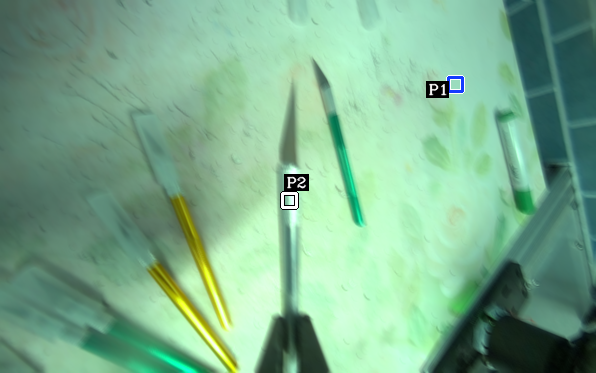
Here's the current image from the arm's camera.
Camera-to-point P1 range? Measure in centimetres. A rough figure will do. 23 cm
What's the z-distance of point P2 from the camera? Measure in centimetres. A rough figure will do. 8 cm
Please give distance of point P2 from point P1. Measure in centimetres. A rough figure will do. 27 cm
